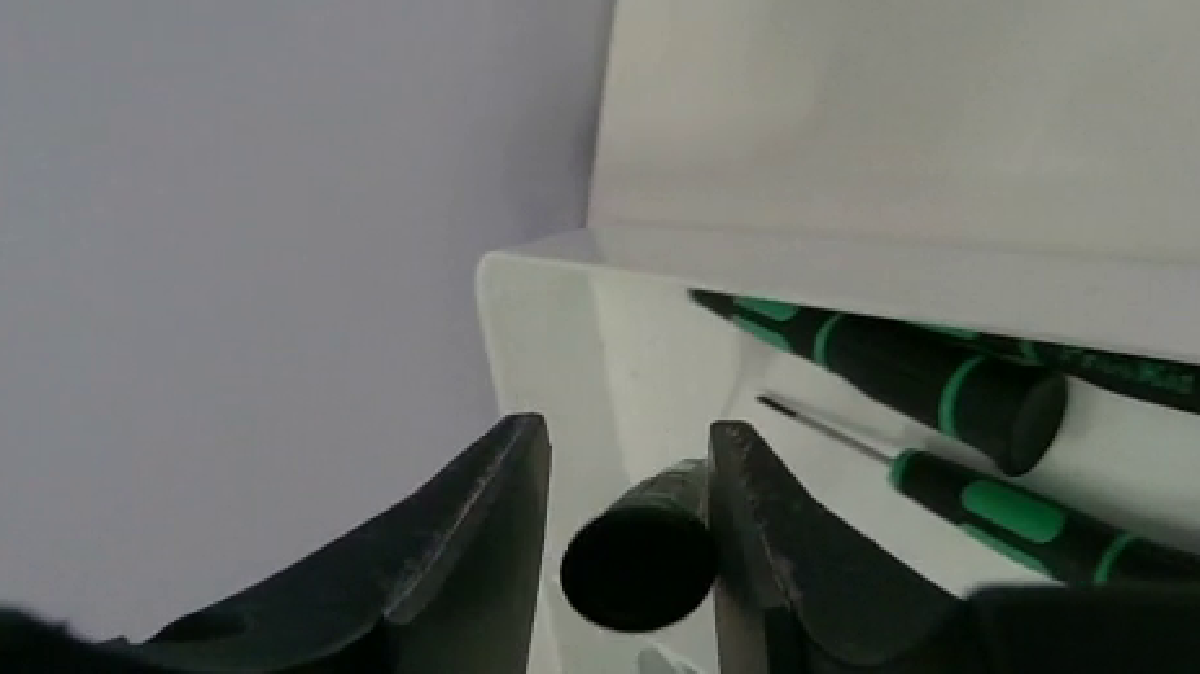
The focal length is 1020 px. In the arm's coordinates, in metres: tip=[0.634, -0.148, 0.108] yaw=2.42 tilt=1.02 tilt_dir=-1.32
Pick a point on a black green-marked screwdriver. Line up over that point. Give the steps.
Black green-marked screwdriver: at (1048, 537)
Where the gripper would land: (919, 342)
Offset right in the image ≈ 0.029 m
Offset up in the image ≈ -0.027 m
Image right, in the arm's axes = (cos(yaw), sin(yaw)) = (cos(2.42), sin(2.42)) = (-0.751, 0.661)
Image up, in the arm's axes = (-sin(yaw), cos(yaw)) = (-0.661, -0.751)
Move = offset right × image right + offset up × image up = 0.029 × (-0.751, 0.661) + (-0.027) × (-0.661, -0.751) = (-0.004, 0.039) m
New position = tip + move = (0.634, -0.148) + (-0.004, 0.039) = (0.630, -0.109) m
Distance to move = √((-0.004)² + 0.039²) = 0.039 m
Already lined up (within 0.02 m)? 0.039 ≥ 0.02, so no
